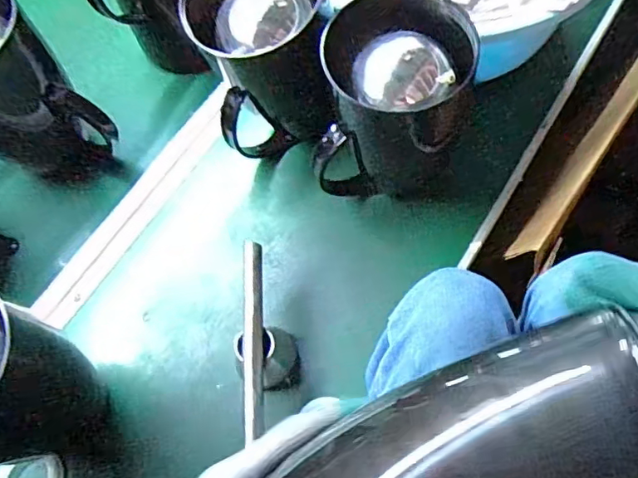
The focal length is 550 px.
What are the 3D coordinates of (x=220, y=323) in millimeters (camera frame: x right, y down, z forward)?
(-100, 90, 579)

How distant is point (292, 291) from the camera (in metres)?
0.582

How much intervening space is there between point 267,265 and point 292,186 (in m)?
0.102

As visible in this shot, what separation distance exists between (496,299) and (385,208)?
0.229m

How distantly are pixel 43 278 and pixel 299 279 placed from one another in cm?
32.4

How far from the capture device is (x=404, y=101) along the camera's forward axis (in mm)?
488

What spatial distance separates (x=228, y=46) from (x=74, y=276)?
1.000ft

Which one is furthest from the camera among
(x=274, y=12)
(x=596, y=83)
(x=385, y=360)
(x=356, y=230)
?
(x=596, y=83)

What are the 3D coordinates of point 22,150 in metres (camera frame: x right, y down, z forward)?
(-0.318, -0.092, 0.647)

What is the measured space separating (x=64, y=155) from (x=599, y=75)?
912 millimetres

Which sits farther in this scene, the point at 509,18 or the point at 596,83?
the point at 596,83

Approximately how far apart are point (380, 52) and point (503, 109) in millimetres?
244

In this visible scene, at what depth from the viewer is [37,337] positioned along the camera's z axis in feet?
1.563

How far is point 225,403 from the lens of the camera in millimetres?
555

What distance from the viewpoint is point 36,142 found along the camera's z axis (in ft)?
2.128

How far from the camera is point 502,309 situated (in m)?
0.422

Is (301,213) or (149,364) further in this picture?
(301,213)

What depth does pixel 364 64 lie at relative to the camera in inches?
19.29

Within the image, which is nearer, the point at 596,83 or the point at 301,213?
the point at 301,213

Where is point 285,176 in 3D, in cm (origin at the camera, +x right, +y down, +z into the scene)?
(-3.6, -7.0, 64.5)

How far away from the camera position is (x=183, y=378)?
55.5 cm

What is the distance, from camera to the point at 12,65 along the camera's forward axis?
0.590 metres

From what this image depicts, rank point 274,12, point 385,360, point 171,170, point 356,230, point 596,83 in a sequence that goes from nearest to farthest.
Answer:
1. point 385,360
2. point 274,12
3. point 356,230
4. point 171,170
5. point 596,83
